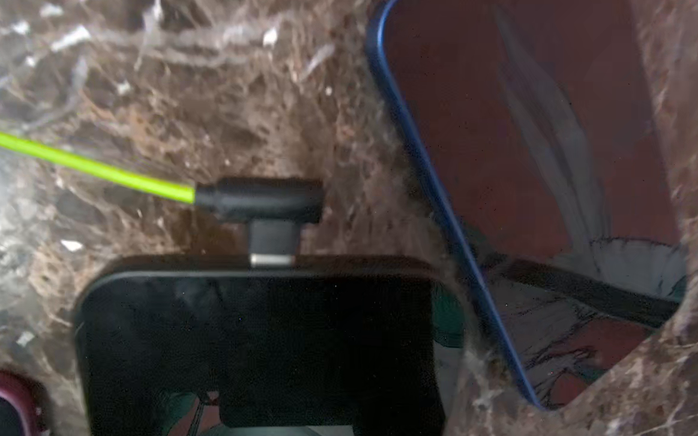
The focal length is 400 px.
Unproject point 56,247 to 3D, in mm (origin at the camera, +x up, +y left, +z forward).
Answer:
(-6, 72, 87)

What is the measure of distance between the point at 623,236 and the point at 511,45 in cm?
7.7

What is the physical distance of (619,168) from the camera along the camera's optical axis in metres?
0.151

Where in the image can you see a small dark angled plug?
(261, 200)

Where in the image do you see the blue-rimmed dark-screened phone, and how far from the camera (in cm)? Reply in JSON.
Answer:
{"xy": [526, 138], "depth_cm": 13.3}

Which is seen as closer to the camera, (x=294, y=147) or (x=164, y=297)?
(x=164, y=297)

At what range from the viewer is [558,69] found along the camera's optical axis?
0.132m

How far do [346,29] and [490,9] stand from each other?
0.122ft

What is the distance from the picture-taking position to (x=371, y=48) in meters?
0.109

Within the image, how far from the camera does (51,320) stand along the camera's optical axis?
0.294 ft

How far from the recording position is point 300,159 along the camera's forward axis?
0.111m

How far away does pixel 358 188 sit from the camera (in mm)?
120

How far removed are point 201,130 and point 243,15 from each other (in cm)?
2.7

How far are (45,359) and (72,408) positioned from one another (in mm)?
16

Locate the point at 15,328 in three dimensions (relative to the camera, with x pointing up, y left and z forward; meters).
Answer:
(-0.026, 0.085, 0.086)

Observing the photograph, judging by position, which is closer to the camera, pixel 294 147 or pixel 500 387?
pixel 294 147

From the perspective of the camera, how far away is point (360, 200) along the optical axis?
0.399ft

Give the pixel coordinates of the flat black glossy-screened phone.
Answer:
[251,336]

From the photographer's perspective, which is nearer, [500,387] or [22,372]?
[22,372]

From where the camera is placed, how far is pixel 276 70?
103mm
